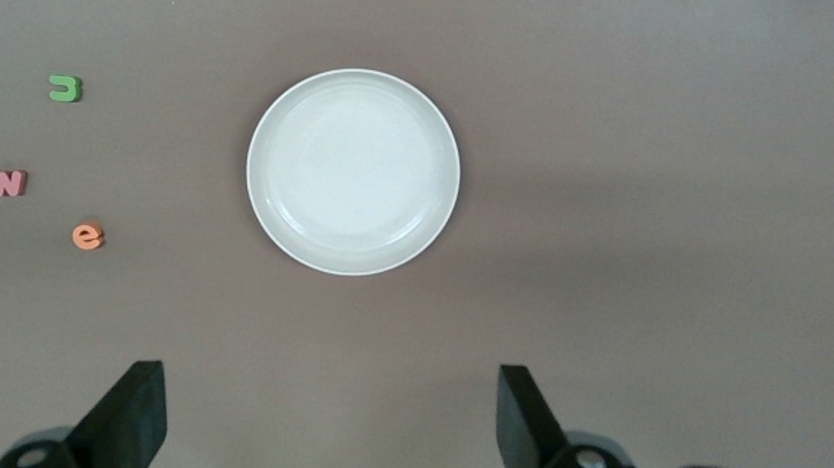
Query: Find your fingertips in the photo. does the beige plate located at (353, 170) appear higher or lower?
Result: higher
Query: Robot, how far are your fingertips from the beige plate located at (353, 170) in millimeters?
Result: 388 millimeters
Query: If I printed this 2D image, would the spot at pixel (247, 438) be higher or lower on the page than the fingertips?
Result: lower
